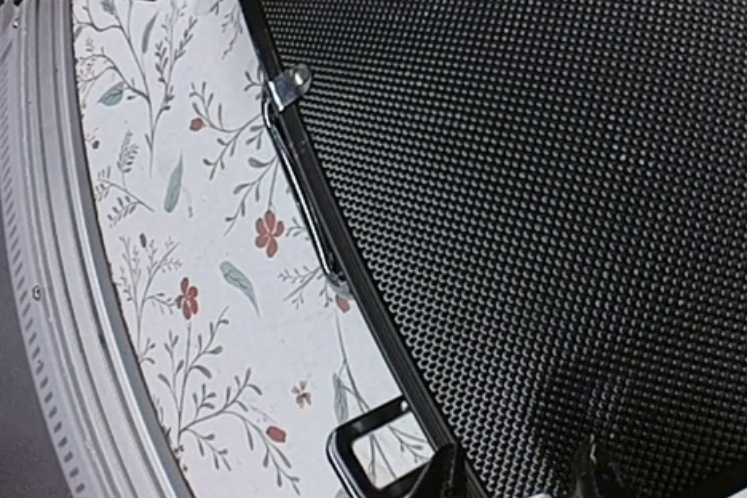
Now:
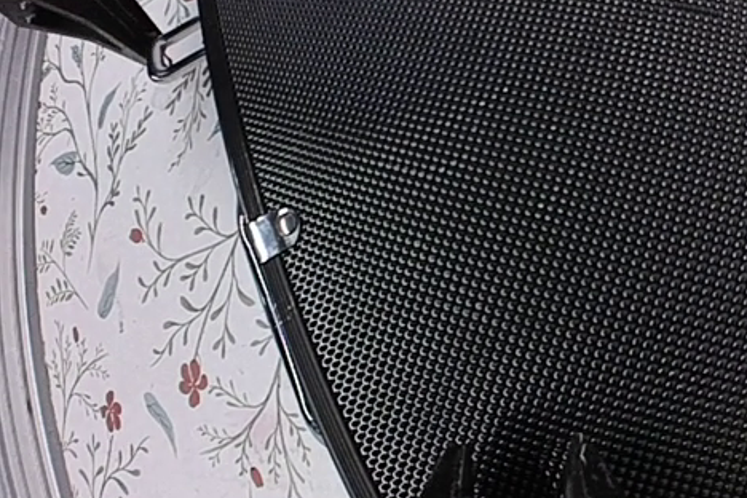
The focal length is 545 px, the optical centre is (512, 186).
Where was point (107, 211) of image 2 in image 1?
[164, 116]
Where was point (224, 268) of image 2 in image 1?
hidden
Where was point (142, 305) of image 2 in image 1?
[210, 182]
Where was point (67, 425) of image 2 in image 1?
[142, 333]
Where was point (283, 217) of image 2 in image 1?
moved
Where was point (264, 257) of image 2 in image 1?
moved
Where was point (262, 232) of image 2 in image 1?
moved
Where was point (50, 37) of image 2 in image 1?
out of view
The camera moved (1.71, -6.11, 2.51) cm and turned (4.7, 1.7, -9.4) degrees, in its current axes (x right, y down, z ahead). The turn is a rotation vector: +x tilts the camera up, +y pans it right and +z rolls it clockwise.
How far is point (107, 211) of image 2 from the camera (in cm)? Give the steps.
Match in image 1: (164, 116)
Lens distortion: too large to triangulate
Estimated depth: about 22.4 cm
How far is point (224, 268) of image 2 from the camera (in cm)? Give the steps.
Match in image 1: hidden, so can't triangulate
Estimated depth: about 19.7 cm
